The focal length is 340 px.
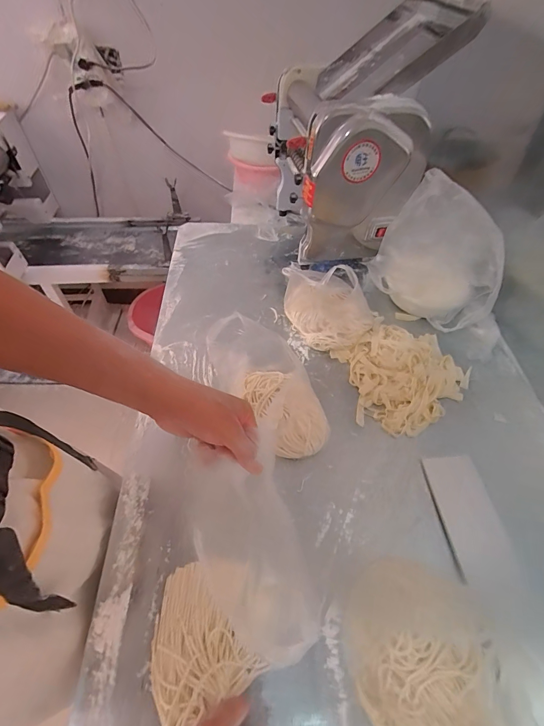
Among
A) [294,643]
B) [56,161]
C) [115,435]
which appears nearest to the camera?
[294,643]

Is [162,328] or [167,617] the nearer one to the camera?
[167,617]

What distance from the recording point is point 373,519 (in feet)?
1.801

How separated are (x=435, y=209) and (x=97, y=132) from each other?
117.0 cm

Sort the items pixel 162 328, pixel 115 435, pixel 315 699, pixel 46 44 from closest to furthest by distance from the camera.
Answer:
pixel 315 699, pixel 162 328, pixel 46 44, pixel 115 435

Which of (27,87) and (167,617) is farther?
(27,87)

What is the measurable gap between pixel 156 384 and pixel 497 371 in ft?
2.336

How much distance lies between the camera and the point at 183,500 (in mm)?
550

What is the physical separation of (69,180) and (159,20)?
0.667 metres

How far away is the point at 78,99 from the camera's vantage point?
1.111 meters

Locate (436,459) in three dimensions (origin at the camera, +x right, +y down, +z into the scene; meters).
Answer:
(0.295, 0.173, 0.616)

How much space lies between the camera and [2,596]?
1.115ft

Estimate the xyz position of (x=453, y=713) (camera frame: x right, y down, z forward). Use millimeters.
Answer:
(198, 382, 373)

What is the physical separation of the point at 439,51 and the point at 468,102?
161 millimetres

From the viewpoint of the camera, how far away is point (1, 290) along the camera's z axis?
1.084ft

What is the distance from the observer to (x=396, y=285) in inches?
32.98

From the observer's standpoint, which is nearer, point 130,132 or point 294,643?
point 294,643

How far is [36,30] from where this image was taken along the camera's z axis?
1.007 m

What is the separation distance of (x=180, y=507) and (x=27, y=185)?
1387mm

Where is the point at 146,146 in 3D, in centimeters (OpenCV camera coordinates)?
(-43.8, -75.4, 119.6)

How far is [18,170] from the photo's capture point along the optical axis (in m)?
1.227

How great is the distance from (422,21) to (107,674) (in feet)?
4.008

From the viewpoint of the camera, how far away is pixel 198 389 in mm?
367
